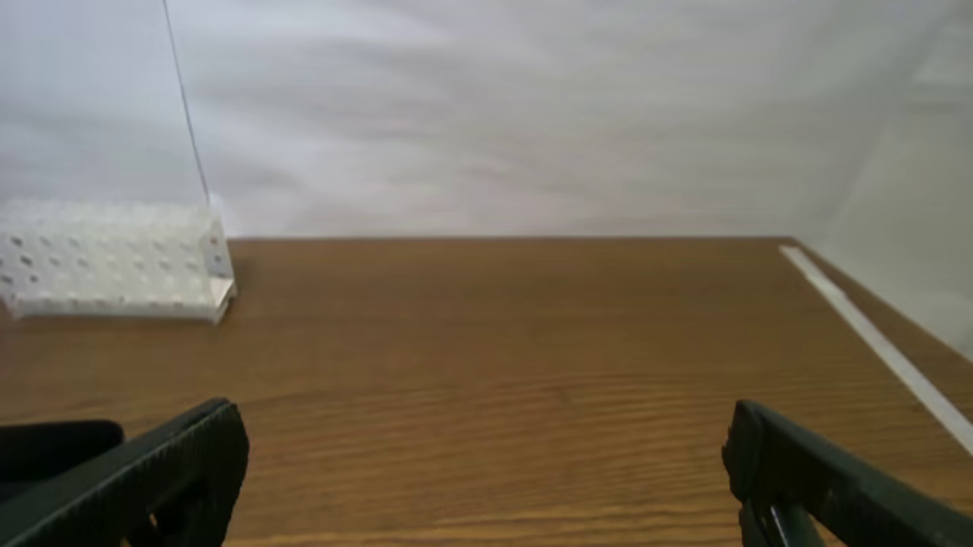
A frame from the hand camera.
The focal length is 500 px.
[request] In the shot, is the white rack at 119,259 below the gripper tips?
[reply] No.
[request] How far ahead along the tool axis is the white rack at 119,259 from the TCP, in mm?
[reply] 266mm.
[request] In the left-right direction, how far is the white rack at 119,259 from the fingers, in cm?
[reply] 32.7cm to the left.
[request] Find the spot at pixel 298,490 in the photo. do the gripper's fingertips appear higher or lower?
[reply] Higher.
